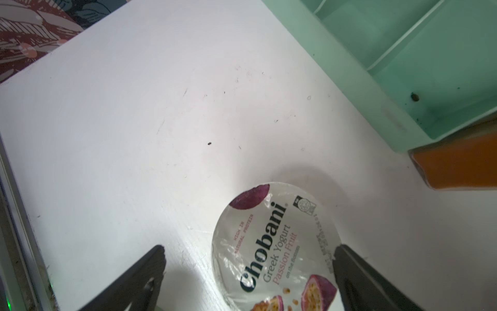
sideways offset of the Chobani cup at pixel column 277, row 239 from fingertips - right 21 millimetres
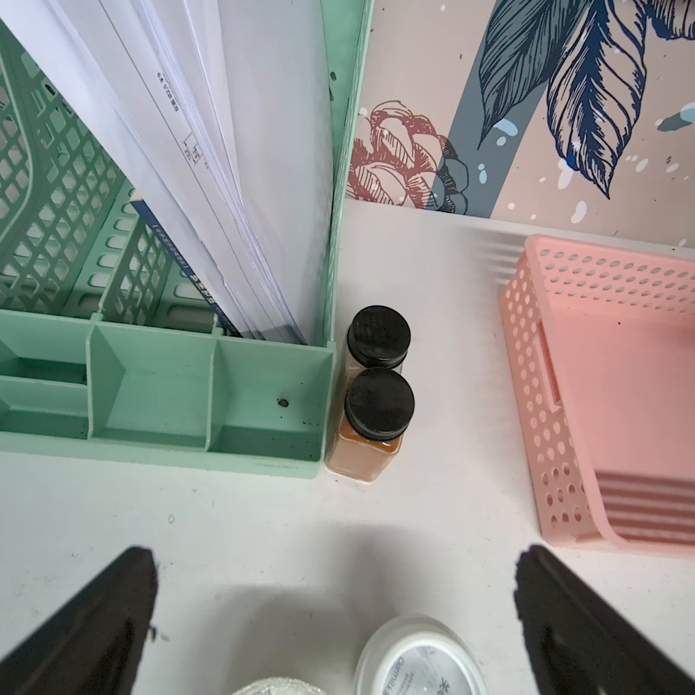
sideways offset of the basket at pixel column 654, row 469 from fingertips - right 289 millimetres
